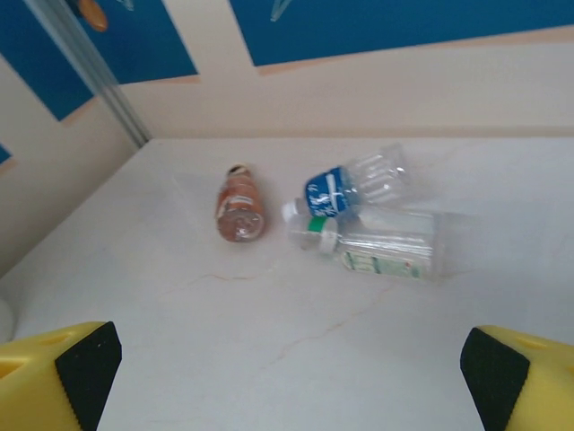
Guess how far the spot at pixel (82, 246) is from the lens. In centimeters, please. 58.3 cm
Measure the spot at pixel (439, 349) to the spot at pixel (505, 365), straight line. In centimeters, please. 24.4 cm
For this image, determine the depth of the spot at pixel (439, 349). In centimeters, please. 29.3 cm
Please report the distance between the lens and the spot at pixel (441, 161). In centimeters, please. 45.0 cm
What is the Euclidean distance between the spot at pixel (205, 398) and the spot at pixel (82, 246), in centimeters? 38.4 cm
